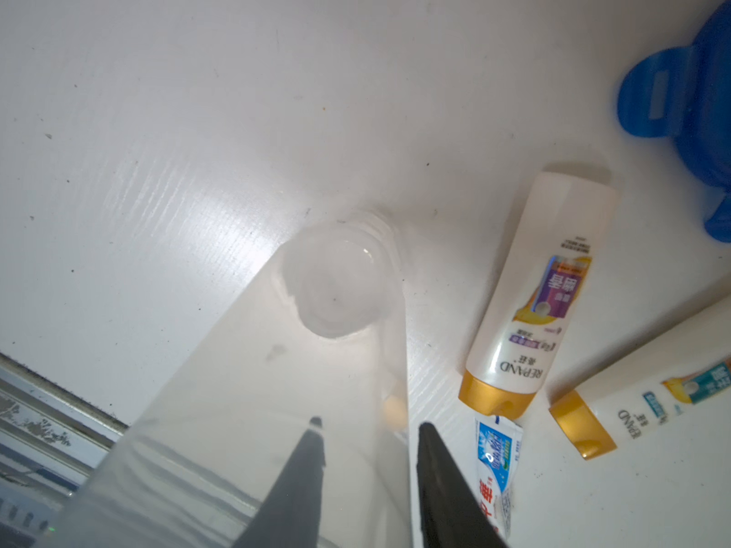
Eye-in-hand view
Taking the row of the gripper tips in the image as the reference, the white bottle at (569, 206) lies above it.
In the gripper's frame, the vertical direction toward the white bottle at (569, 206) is up.
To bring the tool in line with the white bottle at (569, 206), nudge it right.
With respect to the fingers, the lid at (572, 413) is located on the right.
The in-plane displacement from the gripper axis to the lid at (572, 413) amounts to 114 mm right and 56 mm down.
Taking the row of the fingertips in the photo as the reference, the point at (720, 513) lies below it.
